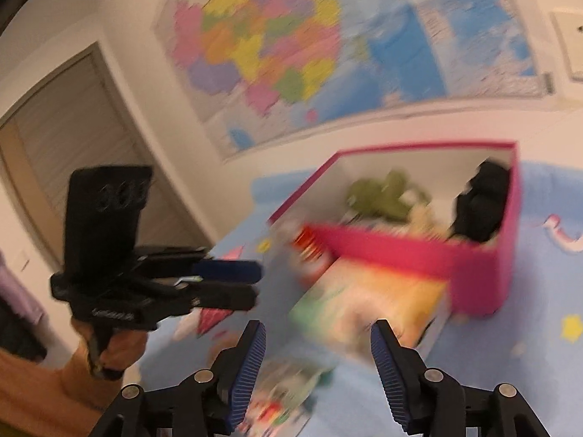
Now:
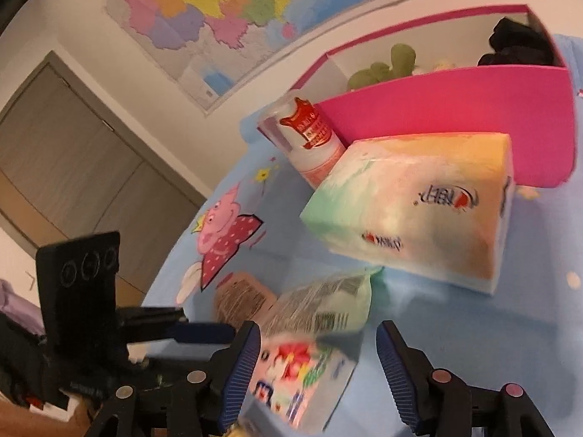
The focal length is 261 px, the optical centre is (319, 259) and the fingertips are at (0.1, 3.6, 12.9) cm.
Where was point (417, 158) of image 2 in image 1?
[375, 294]
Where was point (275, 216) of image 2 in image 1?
[270, 292]
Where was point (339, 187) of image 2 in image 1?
[318, 301]
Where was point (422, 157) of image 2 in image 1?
[378, 293]
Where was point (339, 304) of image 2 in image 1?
[293, 386]
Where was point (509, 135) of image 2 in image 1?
[450, 282]
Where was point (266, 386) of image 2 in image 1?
[247, 421]
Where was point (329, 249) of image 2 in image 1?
[305, 339]
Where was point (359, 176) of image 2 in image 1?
[333, 297]
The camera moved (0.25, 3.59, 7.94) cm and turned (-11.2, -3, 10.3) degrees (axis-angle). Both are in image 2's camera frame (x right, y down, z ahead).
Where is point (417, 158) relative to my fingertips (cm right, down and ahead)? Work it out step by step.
In image 1: (375, 294)
Lens distortion: too large to triangulate
Depth ≈ 13.6 cm
Right of the camera ≈ 5.7 cm
Down from the camera ≈ -5.9 cm
From the fingertips = (right, down, depth) − fingertips = (5.7, -5.9, 13.6) − (0.1, 3.6, 12.9) = (5.6, -9.5, 0.7) cm
Between the fingers? no
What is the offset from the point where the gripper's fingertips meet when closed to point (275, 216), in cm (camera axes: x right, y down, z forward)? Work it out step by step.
In image 1: (270, 292)
Lens distortion: small
With the camera's turn undone = (270, 292) rotated by (11.2, 3, -10.3) degrees = (286, 248)
Disparity in y = 248 − 216 = 32 px
Pixels from centre = 248 − 259 = -11 px
Depth = (focal length × move down − pixels from centre × move ahead) / disparity = (261 × 3.59 − (-11) × 7.94) / 32 = (936.99 − (-87.34)) / 32 = 1024.33 / 32 = 32.0 cm
Right of the camera ≈ -5.4 cm
Down from the camera ≈ -5.5 cm
From the fingertips = (right, down, depth) − fingertips = (-5.4, -5.5, 32.0) − (0.1, 3.6, 12.9) = (-5.5, -9.1, 19.1) cm
Between the fingers? no
